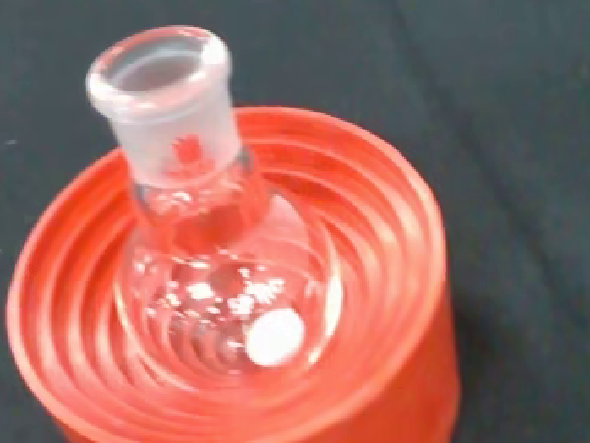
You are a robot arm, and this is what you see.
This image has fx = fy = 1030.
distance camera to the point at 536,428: 236 mm
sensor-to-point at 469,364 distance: 250 mm
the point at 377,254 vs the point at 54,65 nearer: The point at 377,254
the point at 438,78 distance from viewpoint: 318 mm
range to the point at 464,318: 259 mm
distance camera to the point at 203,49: 194 mm
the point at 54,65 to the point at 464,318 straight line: 178 mm
